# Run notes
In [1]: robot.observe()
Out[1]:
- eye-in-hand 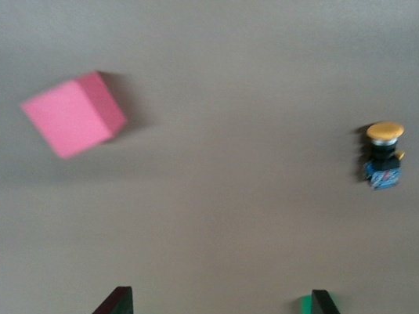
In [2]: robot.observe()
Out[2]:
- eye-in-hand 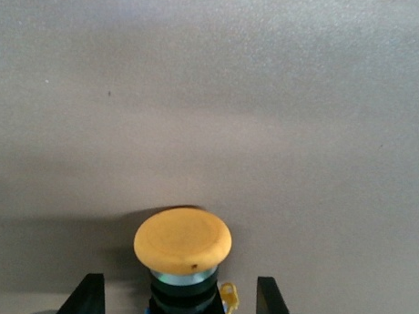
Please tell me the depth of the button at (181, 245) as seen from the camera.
Close to 5.3 inches.
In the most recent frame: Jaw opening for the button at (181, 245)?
Just about 1.5 inches.
